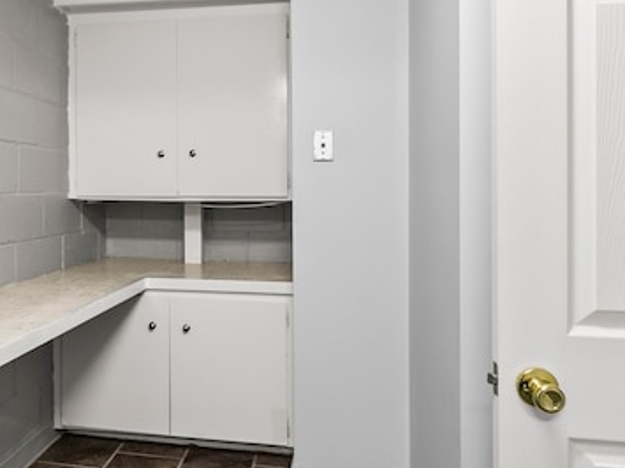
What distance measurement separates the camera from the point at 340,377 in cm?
226

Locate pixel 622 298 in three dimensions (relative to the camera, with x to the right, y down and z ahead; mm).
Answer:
(552, 123, 1118)

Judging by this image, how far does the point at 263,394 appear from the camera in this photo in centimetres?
248

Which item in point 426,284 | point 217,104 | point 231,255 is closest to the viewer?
point 426,284

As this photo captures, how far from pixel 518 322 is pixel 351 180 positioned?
1223mm

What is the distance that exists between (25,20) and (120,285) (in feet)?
4.10

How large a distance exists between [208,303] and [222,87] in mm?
1039

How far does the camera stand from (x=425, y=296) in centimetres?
194

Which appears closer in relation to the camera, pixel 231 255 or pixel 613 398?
pixel 613 398

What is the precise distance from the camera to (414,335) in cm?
216

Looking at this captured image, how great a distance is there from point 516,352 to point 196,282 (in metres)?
1.64

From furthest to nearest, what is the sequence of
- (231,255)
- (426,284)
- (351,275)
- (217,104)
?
1. (231,255)
2. (217,104)
3. (351,275)
4. (426,284)

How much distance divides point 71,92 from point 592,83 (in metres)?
2.37

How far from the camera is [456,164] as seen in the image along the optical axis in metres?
1.49

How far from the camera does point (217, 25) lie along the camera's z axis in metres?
2.66

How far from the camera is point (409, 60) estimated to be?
2.25 m

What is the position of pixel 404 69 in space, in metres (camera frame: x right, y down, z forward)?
(0.33, -0.63, 2.27)

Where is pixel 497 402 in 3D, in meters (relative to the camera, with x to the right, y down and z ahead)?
(0.35, 0.33, 1.13)

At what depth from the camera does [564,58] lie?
3.71ft

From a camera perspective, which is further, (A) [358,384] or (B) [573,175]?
(A) [358,384]

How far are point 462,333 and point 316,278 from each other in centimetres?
89

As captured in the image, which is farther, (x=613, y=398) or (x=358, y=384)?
(x=358, y=384)

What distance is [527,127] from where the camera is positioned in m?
1.13
